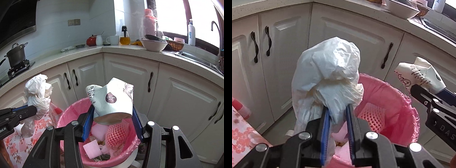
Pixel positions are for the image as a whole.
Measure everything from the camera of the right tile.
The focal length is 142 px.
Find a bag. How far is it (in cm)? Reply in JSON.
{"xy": [327, 74], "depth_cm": 10.2}
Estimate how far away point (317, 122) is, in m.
0.092
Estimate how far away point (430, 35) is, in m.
0.421
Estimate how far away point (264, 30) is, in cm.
45.8
